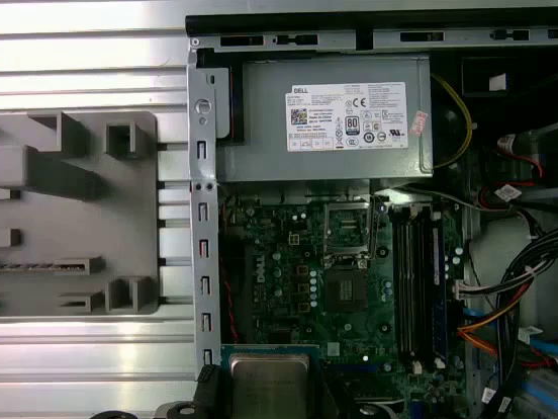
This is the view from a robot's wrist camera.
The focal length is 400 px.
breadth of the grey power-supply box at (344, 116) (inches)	3.2
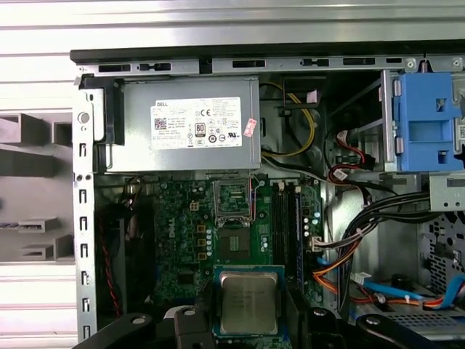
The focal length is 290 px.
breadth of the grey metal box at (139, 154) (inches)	3.1
